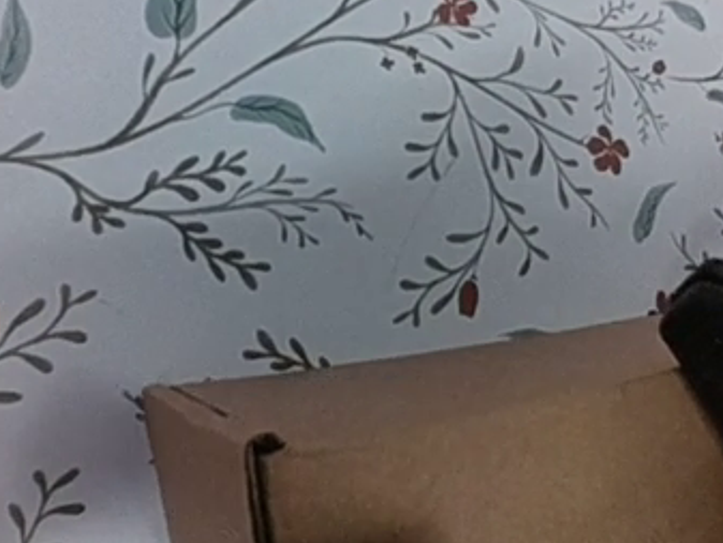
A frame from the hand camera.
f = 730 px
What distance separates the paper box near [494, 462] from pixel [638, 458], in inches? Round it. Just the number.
1
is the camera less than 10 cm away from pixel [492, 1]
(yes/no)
No
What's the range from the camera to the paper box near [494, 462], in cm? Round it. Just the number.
10
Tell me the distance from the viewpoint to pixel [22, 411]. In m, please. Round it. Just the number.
0.16
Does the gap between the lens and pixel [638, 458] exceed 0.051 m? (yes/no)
Yes
